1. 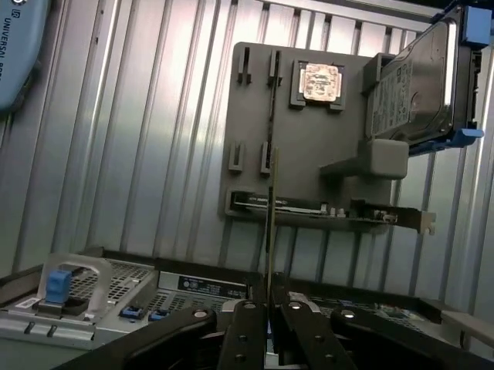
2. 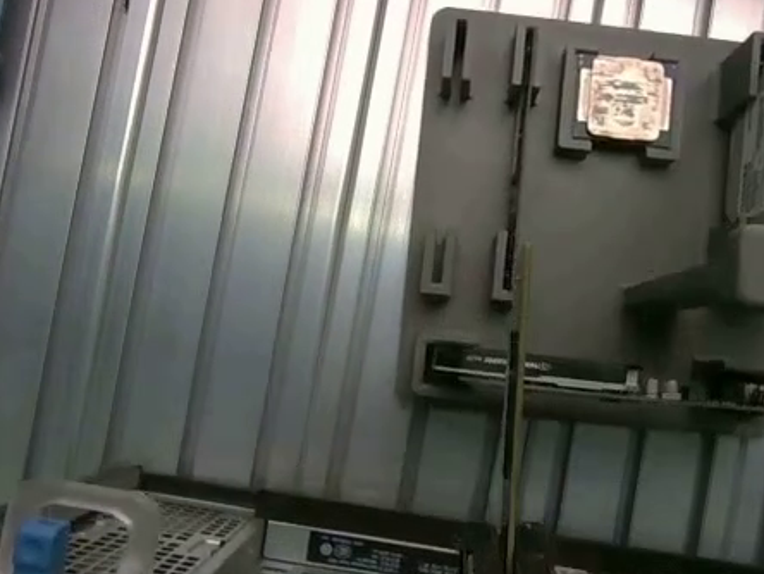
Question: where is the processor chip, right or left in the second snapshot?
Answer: right

